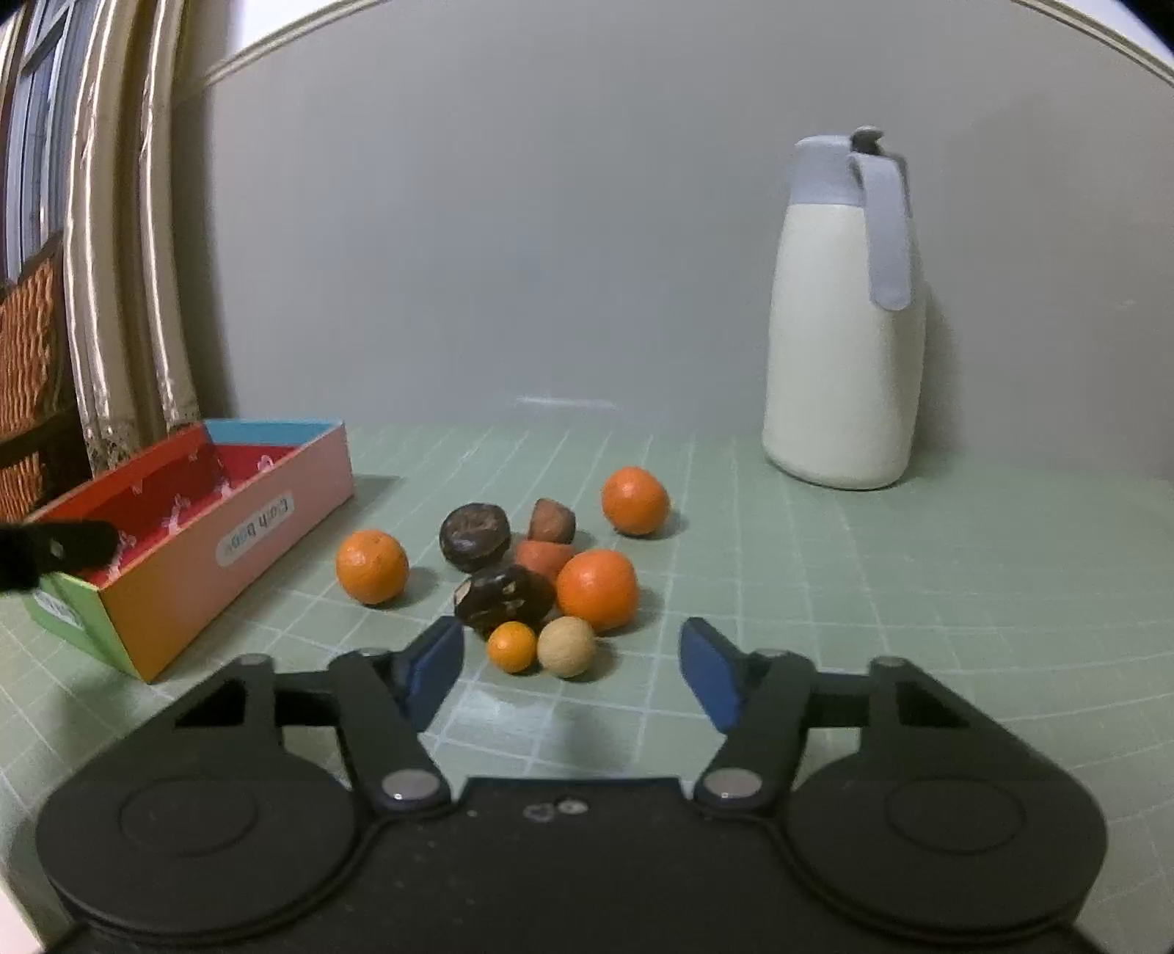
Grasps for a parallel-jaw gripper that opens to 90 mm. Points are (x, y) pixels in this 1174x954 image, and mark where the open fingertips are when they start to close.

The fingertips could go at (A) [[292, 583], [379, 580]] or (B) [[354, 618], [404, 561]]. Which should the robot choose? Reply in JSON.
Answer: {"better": "B", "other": "finger_hits_object"}

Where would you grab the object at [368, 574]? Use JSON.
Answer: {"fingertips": [[324, 600], [429, 573]]}

